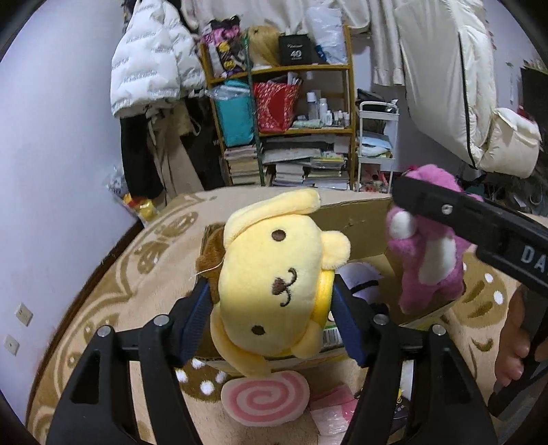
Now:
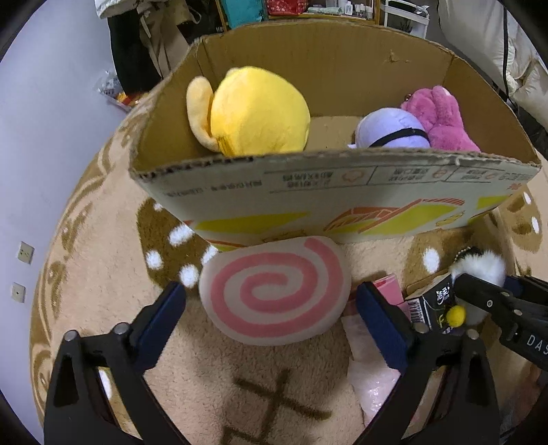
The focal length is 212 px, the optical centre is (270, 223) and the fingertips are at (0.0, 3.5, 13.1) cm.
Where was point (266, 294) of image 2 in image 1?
[260, 400]
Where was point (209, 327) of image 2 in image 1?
[222, 418]
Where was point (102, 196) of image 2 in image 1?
[128, 316]
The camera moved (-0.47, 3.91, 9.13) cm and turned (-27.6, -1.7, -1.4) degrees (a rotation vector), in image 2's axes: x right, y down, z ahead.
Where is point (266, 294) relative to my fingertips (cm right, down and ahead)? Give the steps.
Match in image 1: (260, 400)
Lens distortion: too large to triangulate
Estimated depth ≈ 9.5 cm
Right of the camera = (x - centre x) × depth / focal length = (266 - 270) × 9.5 / 212 = -0.2 cm
Down from the camera = (y - centre y) × depth / focal length = (294 - 223) × 9.5 / 212 = 3.2 cm
Offset = (right, down, depth) - fingertips = (-0.2, 3.2, 9.5) - (0.0, 3.5, 13.1) = (-0.2, -0.3, -3.6) cm
Between the fingers? maybe
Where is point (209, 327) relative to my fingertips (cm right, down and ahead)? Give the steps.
Match in image 1: (222, 418)
Lens distortion: too large to triangulate
Estimated depth ≈ 13.9 cm
Right of the camera ≈ -4.6 cm
Down from the camera ≈ 7.7 cm
Offset = (right, down, depth) - fingertips = (-4.6, 7.7, 13.9) - (0.0, 3.5, 13.1) = (-4.6, 4.2, 0.8) cm
Between the fingers? no
